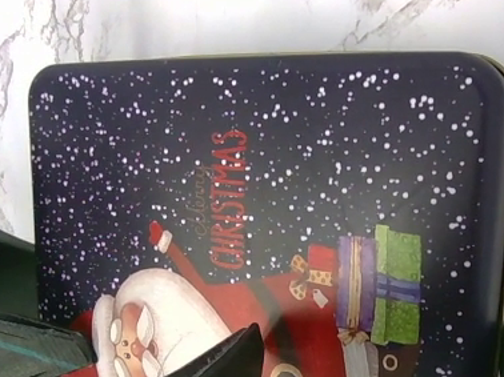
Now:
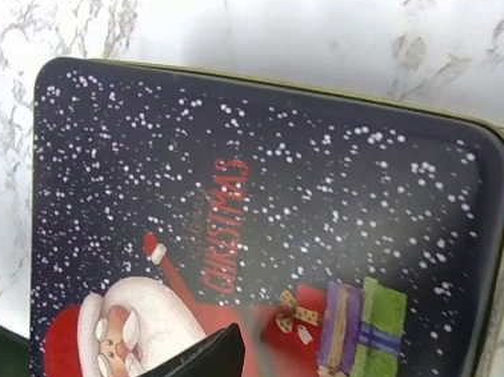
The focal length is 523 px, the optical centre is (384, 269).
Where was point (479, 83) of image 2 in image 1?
[439, 21]
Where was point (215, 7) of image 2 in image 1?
out of view
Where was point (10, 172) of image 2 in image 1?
out of view
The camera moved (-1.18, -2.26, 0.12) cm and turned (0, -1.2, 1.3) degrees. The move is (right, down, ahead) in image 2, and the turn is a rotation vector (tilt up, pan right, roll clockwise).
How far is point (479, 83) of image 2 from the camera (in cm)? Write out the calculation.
In image 1: (439, 21)
Lens distortion: small
With the camera's turn undone = (439, 21) rotated by (0, 1.2, -1.3) degrees = (444, 19)
Parallax in y = 19 − 83 = -64 px
Pixels from centre = 19 − 269 = -250 px
Depth = (focal length × move down − pixels from centre × move ahead) ÷ parallax = (523 × (-2.26) − (-250) × 0.12) ÷ (-64) = (-1181.98 − (-30)) ÷ (-64) = -1151.98 ÷ (-64) = 18.0 cm
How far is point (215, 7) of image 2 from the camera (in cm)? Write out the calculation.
In image 1: out of view, so can't triangulate
Estimated depth ≈ 21.6 cm
